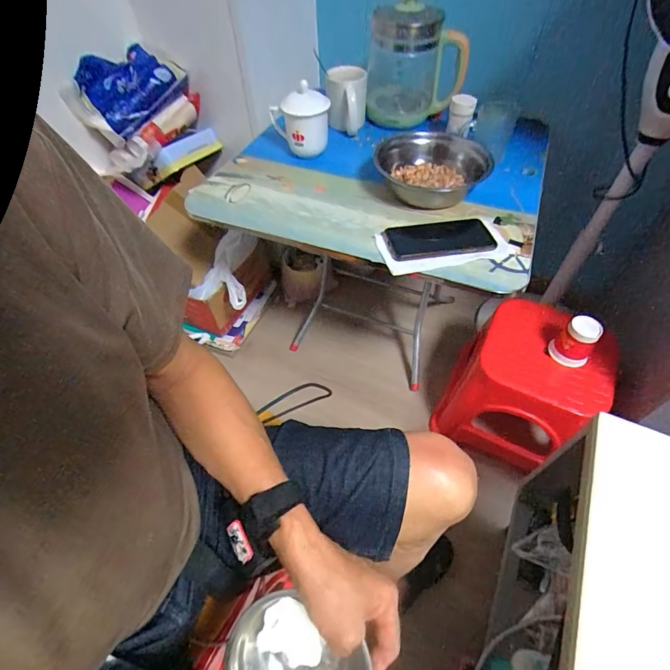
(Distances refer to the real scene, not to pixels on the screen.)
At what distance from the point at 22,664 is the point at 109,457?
0.398ft

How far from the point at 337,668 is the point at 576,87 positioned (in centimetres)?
81.6

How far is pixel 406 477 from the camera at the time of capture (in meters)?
0.43

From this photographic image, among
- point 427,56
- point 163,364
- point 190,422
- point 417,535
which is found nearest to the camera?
point 163,364

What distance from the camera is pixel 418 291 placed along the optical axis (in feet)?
3.43

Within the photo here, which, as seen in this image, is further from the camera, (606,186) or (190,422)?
(606,186)

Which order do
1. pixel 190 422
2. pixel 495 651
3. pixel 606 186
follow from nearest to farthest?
1. pixel 190 422
2. pixel 495 651
3. pixel 606 186

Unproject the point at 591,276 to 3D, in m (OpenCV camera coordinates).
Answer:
(0.640, -0.145, 0.962)

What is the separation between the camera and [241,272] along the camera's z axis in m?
1.12

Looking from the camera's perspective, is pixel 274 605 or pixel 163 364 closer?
pixel 163 364

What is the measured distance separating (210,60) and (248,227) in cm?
49.5

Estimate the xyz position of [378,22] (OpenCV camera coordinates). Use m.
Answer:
(0.077, -0.555, 0.685)

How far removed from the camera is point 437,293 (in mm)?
1035

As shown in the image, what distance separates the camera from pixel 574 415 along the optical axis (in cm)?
69.8

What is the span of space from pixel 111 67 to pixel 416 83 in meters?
0.61

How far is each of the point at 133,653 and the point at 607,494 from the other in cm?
57.9

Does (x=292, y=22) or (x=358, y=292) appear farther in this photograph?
(x=358, y=292)

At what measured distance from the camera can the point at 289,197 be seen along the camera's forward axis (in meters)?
0.68

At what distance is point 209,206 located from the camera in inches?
26.16

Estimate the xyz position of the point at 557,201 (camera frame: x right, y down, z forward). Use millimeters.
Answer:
(512, -306, 888)

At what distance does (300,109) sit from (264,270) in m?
0.51

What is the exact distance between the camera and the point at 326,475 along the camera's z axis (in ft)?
1.48

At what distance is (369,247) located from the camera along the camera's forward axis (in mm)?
610
